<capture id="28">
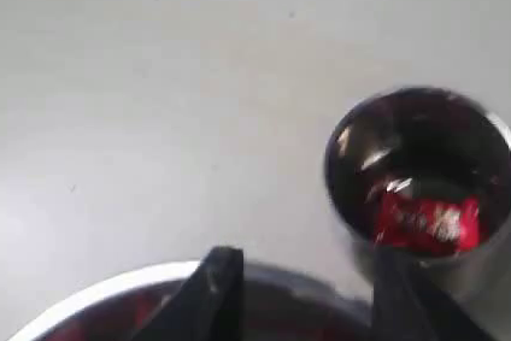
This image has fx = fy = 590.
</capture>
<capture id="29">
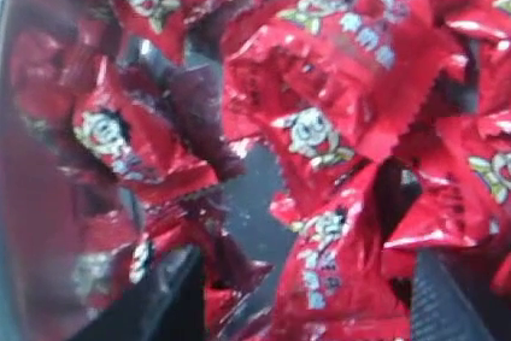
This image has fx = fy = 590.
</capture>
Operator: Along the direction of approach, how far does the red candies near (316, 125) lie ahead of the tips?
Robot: The gripper's remaining advance to be level with the red candies near (316, 125) is 2.1 cm.
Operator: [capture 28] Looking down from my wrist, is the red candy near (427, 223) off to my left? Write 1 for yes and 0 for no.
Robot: 0
